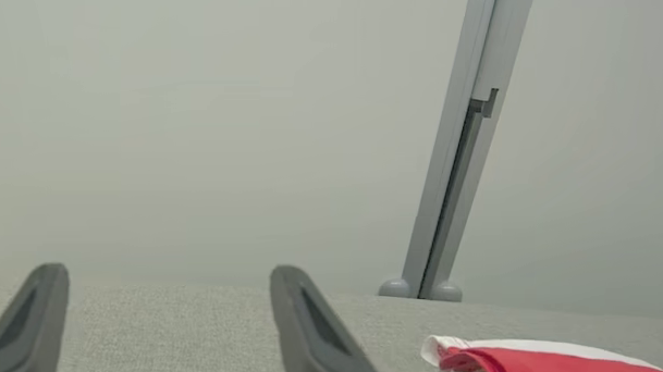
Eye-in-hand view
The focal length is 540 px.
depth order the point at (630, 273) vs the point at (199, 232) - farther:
the point at (630, 273)
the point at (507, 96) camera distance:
0.73 metres
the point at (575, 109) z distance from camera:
0.75 metres
